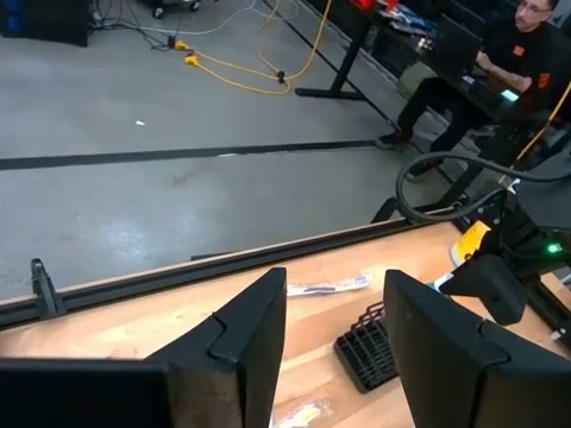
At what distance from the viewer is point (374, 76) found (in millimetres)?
3896

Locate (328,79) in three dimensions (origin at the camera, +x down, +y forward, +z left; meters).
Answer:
(-1.207, 3.443, -0.391)

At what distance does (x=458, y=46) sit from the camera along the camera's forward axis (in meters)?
2.125

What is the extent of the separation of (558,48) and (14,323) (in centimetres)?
297.8

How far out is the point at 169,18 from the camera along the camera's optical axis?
3.183 meters

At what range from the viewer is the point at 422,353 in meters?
0.078

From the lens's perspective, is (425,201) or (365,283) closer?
(365,283)

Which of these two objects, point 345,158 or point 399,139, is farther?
point 399,139

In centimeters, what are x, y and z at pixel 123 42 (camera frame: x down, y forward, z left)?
(-117.5, 266.7, 110.9)

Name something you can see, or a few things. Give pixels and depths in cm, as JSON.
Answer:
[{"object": "seated person", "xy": [503, 60], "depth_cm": 237.7}]

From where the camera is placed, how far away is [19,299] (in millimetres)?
430

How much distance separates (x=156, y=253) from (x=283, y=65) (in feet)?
7.623

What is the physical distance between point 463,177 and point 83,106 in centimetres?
223.1

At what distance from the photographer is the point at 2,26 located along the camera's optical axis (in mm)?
2235

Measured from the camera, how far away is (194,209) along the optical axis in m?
1.801

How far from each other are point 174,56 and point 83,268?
1.892 metres

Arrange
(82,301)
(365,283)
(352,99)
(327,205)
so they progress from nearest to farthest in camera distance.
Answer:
(82,301) < (365,283) < (327,205) < (352,99)

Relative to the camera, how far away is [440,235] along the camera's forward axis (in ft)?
2.706
